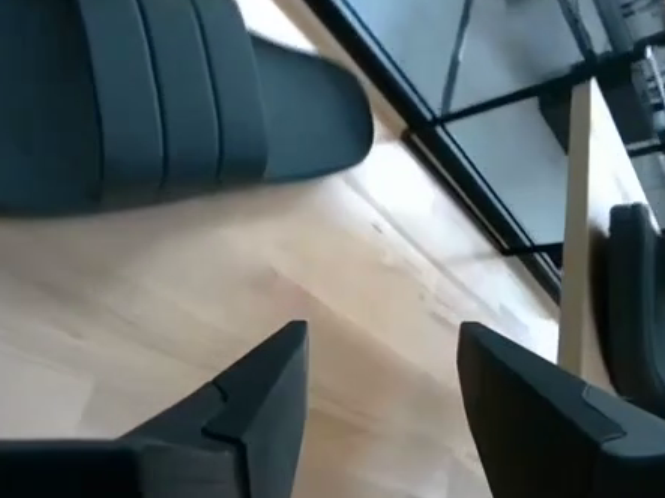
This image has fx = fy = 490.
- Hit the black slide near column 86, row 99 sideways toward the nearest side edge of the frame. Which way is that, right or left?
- Left
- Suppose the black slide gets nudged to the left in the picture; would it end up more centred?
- No
